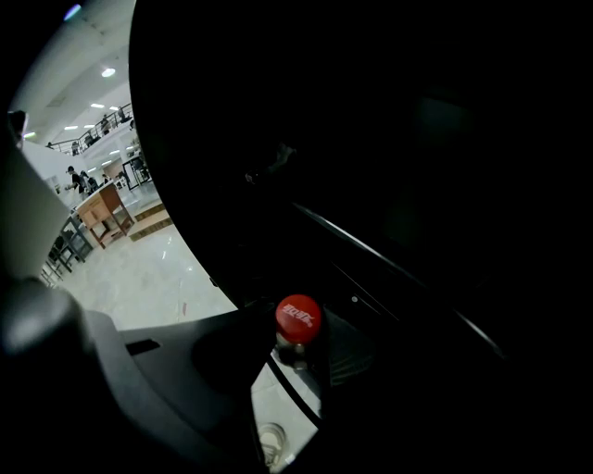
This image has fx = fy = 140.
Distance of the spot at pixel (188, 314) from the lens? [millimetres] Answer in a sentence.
The spot at pixel (188, 314) has a depth from the camera of 622 millimetres.
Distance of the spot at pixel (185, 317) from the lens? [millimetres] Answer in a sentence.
The spot at pixel (185, 317) has a depth from the camera of 609 millimetres.
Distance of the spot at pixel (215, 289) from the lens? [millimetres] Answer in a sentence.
The spot at pixel (215, 289) has a depth from the camera of 757 millimetres.
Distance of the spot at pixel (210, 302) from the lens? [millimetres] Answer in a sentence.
The spot at pixel (210, 302) has a depth from the camera of 691 millimetres.
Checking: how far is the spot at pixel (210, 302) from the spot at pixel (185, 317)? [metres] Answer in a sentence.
As the crow flies, the spot at pixel (210, 302) to the spot at pixel (185, 317) is 0.18 metres.
